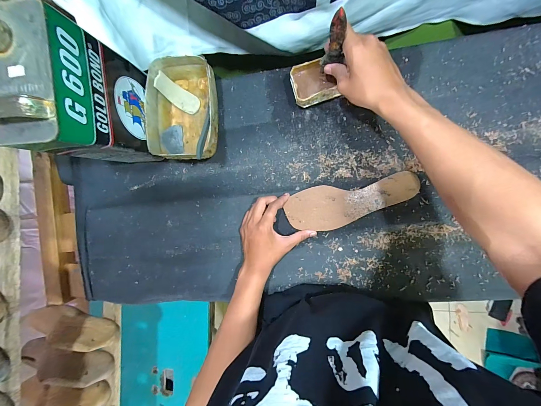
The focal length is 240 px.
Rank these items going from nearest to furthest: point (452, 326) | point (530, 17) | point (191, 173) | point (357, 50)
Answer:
point (357, 50), point (191, 173), point (530, 17), point (452, 326)

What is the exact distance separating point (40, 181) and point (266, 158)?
1.683 feet

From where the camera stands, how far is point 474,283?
42.9cm

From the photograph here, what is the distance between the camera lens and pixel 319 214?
45.7 centimetres

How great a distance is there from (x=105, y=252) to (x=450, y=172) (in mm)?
648

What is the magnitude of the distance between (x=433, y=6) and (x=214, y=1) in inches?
21.68

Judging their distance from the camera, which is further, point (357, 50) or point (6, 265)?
point (6, 265)

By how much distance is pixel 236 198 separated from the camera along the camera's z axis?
0.500 metres

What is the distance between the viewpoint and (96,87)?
1.118 ft

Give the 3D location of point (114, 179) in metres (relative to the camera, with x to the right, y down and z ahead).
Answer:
(-0.358, -0.053, 0.557)

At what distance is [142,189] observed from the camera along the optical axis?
1.826ft

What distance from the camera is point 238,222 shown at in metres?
0.497

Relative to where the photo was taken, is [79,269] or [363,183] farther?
[79,269]

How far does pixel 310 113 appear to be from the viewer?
0.469 m

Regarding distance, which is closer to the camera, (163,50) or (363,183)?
(363,183)

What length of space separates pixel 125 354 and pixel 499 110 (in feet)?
3.927

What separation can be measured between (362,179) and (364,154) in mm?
53

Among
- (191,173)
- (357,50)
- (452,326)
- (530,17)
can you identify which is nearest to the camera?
(357,50)

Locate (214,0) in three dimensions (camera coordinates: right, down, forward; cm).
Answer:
(-10.5, -38.2, 45.7)

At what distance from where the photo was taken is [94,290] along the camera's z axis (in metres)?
0.548

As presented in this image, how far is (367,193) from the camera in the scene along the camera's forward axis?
442mm

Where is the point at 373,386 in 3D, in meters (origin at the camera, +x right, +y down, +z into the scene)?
(0.088, 0.157, 0.208)

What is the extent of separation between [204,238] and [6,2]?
16.34 inches
